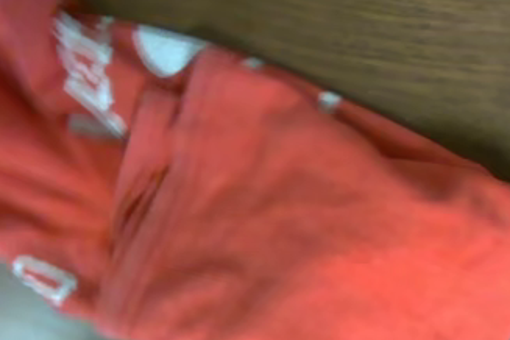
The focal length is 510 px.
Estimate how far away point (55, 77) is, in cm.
26.3
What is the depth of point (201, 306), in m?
0.250
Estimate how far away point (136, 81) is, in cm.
25.4
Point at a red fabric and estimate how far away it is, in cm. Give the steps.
Position in the image: (262, 234)
Edges: (119, 337), (226, 49)
Span in the image = √((226 - 119)² + (337 - 49)²) = 307 px
Actual span ≈ 15.4 cm
Depth = focal length × actual span / span in the image = 510 × 15.4 / 307 = 25.6 cm
